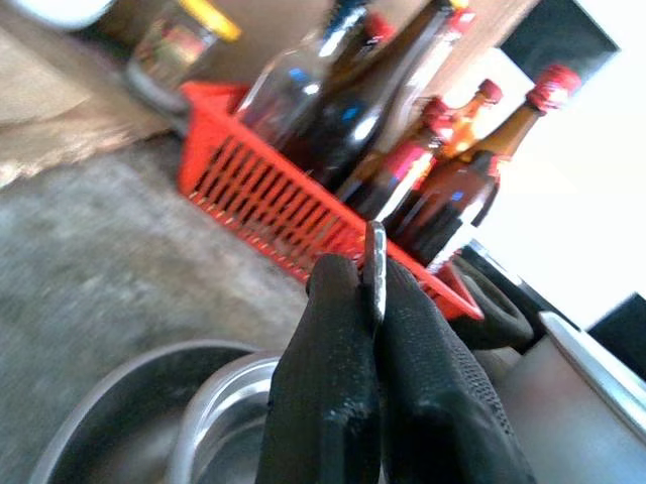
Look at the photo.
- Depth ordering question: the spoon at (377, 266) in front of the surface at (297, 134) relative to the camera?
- yes
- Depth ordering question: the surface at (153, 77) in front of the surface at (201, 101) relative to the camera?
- no
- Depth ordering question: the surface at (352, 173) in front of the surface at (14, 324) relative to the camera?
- no
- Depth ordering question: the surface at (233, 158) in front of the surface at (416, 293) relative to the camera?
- no
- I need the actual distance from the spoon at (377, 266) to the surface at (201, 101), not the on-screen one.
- 9.9 in
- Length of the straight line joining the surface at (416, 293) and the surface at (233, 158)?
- 10.2 in
